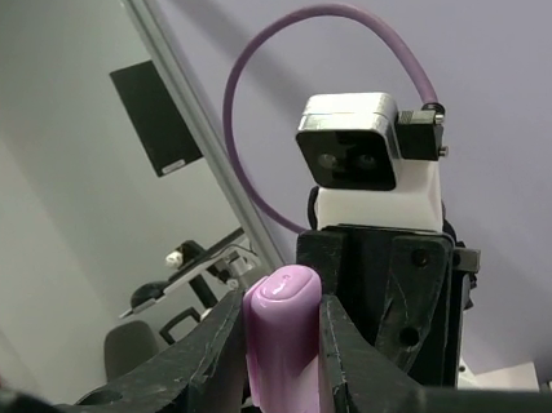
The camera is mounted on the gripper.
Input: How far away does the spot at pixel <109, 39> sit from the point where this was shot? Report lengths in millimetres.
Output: 2479
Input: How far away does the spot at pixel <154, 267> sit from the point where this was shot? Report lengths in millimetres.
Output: 2719
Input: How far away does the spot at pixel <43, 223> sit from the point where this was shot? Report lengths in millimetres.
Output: 2884
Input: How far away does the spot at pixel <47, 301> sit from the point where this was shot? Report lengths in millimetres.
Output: 2793
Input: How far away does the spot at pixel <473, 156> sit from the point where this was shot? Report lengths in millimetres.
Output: 698
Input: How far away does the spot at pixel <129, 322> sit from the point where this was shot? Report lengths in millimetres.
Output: 2799
